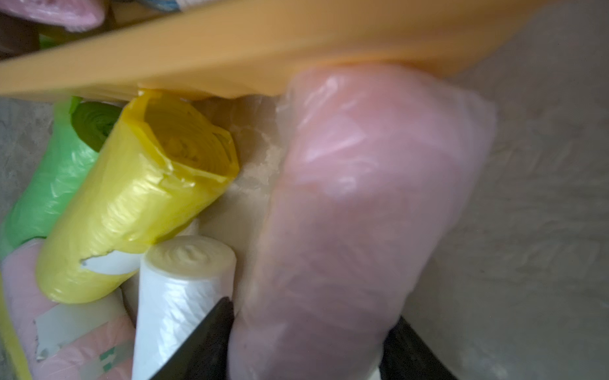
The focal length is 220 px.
(1) Depth to the spot at pixel 388,331, please. Measure in millimetres.
Solution: ~75 mm.
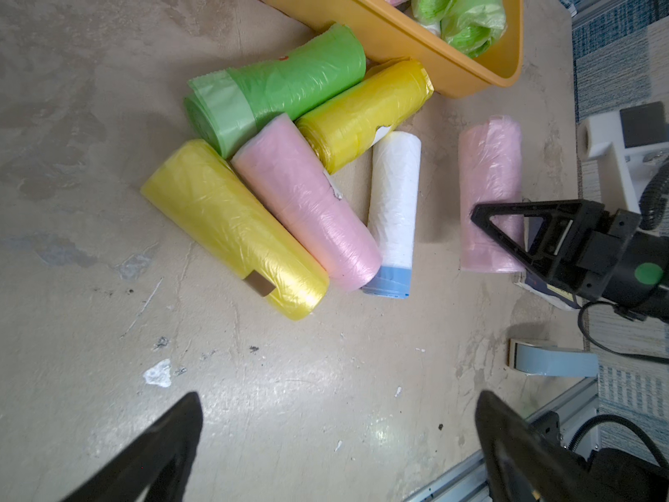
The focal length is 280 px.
(2) Depth to the spot at pixel 636,225, please. Measure in millimetres.
Solution: ~193 mm.
